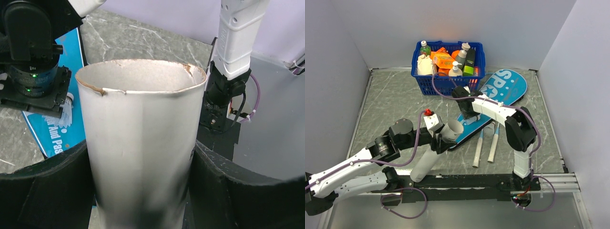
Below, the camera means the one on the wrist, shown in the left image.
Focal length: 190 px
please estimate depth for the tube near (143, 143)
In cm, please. 8.2 centimetres
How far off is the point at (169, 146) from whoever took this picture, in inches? 3.4 inches
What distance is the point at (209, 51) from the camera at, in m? 0.653 metres
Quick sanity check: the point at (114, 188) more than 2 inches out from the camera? yes
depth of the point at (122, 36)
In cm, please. 63.6 centimetres
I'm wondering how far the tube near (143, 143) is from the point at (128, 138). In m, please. 0.007 metres
